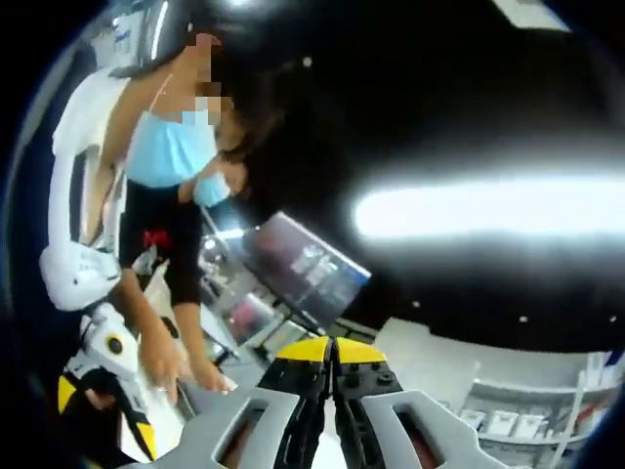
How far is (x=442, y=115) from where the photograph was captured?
1.210 m

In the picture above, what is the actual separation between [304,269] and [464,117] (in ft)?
5.234

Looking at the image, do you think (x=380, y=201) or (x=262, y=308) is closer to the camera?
(x=262, y=308)

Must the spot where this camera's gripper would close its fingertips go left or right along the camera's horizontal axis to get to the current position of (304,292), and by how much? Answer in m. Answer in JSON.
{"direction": "left", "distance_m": 0.106}

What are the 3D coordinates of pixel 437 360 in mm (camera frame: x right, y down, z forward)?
(1608, 1672, 2325)

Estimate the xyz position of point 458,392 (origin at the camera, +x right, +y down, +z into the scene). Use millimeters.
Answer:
(1720, 1931, 1752)

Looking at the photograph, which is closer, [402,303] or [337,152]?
[337,152]

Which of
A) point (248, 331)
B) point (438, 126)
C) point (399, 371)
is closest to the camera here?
point (248, 331)

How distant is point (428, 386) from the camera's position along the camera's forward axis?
6.758 ft

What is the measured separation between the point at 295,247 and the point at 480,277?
2195 mm

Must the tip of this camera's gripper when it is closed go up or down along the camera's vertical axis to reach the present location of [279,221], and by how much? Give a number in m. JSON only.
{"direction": "up", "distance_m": 0.178}

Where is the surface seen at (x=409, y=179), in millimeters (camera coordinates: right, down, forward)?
(797, -619, 1803)

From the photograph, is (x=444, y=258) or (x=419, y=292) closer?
(x=444, y=258)

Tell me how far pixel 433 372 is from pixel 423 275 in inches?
56.45

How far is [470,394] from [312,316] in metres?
2.480

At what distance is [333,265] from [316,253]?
0.327 ft

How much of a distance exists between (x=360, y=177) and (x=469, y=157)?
3.765ft

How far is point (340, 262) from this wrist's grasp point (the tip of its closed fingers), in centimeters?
83.5

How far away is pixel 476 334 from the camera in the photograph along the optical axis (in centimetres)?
228.6

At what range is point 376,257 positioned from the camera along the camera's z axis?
112.58 inches

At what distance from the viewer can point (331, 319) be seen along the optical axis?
80.2 cm

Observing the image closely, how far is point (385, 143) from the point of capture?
5.550 ft

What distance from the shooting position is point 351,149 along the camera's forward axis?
1.944 meters

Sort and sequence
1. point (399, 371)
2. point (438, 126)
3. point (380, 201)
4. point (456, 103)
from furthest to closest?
point (399, 371) → point (380, 201) → point (438, 126) → point (456, 103)

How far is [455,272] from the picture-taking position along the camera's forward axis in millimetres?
2136

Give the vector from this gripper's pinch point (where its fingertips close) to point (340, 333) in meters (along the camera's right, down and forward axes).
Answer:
(0.284, 1.828, 3.937)

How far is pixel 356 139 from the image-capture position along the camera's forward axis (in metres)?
1.821
